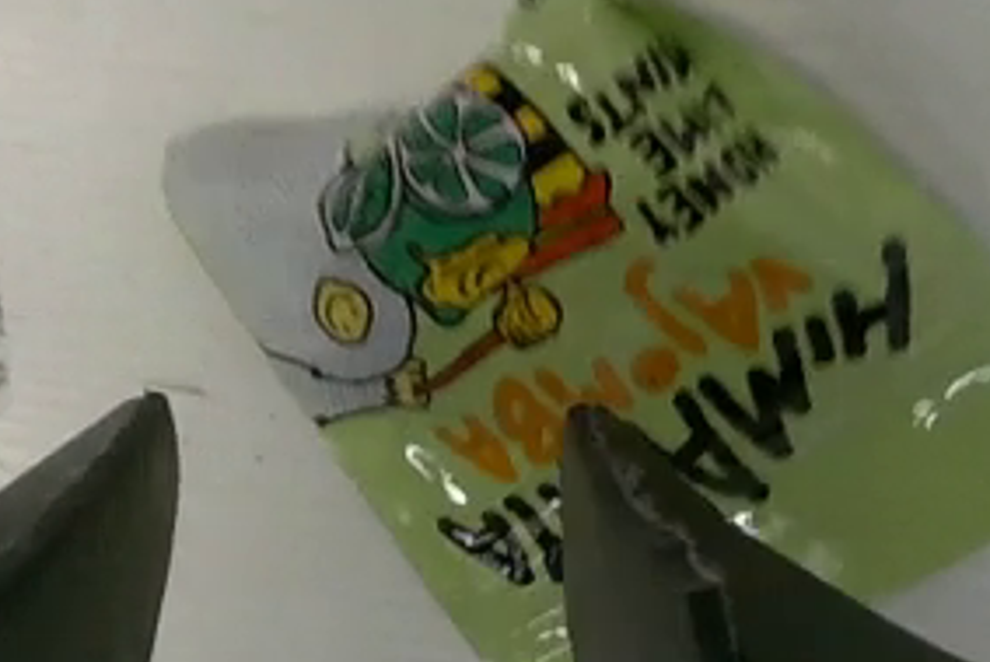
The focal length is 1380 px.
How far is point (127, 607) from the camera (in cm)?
12.3
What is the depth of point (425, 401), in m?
0.185
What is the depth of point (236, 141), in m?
0.195
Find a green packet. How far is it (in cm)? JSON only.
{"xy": [638, 222], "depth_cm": 17.0}
